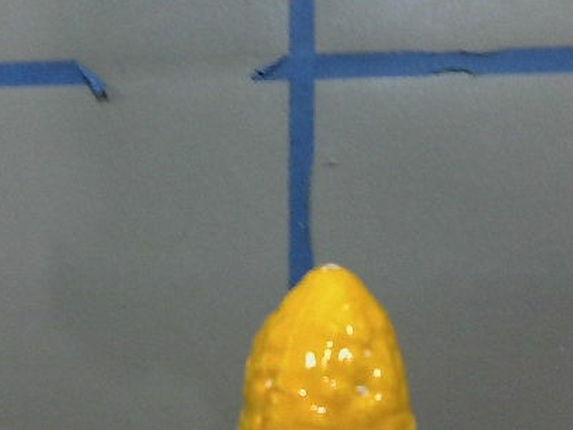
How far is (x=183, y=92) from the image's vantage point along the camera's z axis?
0.256 m

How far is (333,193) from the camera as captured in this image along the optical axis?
0.250 m

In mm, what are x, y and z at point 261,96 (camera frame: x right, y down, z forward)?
(-10, -46, 254)

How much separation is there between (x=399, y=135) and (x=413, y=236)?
0.128 feet

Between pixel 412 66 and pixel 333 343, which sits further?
pixel 412 66

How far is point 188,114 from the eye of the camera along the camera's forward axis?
0.836 ft

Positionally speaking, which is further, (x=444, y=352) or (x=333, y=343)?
(x=444, y=352)

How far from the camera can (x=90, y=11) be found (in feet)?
0.853

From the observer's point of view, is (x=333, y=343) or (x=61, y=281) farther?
(x=61, y=281)

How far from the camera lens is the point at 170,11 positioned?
0.847 feet

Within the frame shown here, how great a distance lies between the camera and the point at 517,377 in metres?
0.241

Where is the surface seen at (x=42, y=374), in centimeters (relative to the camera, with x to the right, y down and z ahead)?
(-9.6, 6.3, 25.1)

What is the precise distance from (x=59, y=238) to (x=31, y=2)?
9.6 centimetres

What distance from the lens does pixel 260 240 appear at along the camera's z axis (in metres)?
0.250

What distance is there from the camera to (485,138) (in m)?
0.248

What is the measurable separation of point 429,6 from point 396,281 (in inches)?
4.17

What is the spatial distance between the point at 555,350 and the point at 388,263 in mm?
69

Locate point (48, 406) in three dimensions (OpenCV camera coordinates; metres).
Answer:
(-0.093, 0.075, 0.249)

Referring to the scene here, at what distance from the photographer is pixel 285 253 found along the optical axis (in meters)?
0.249

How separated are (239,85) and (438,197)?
0.289 ft

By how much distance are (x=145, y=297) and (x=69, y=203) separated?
48 mm
